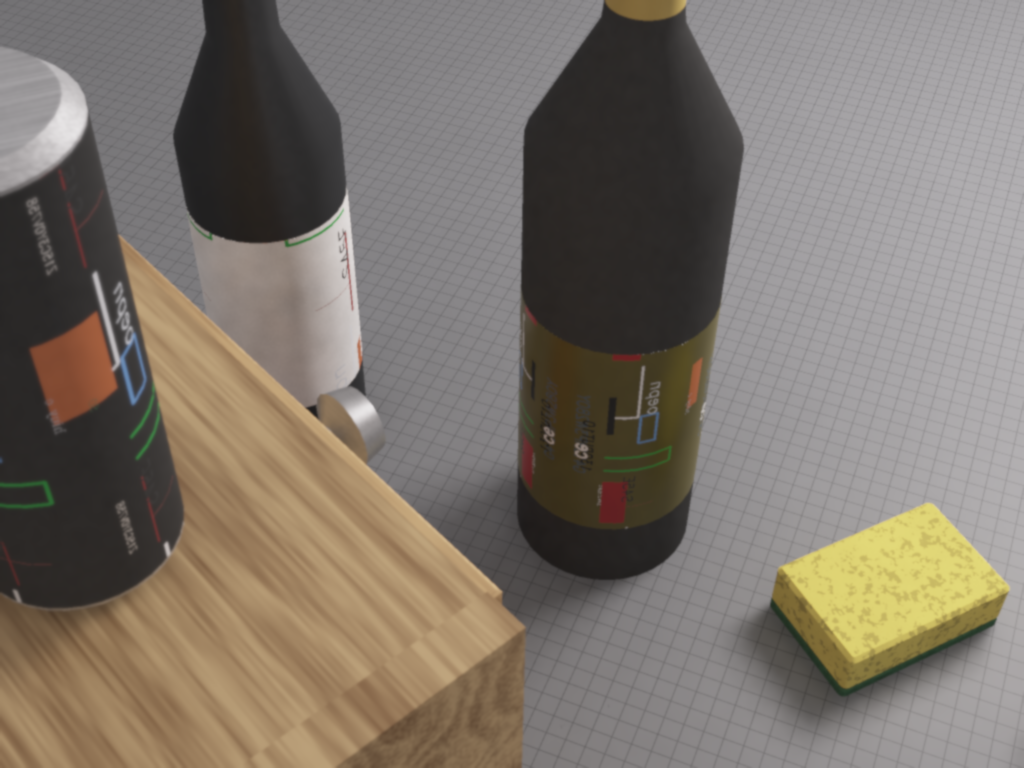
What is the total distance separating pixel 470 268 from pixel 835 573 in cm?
31.0

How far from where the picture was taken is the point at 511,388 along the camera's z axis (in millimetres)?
796

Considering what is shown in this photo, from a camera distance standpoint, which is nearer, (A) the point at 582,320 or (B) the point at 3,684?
(B) the point at 3,684

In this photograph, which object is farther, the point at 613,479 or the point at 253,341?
the point at 253,341

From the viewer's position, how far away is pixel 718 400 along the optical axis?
2.594 feet

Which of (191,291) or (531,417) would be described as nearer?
(531,417)

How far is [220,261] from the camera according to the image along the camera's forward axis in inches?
26.12

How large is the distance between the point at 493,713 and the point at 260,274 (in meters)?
0.342

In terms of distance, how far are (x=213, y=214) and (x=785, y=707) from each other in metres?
0.344

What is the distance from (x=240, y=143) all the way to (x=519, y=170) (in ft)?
1.128

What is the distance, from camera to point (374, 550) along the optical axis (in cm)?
37.1

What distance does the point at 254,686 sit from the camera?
0.342 metres

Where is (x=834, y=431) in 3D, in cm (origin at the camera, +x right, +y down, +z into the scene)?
(17.5, 2.6, 77.5)

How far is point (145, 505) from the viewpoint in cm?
34.5

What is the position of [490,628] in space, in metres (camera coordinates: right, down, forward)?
(-0.005, 0.061, 0.354)

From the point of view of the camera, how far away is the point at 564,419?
631 mm

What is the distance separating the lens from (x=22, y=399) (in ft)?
0.986
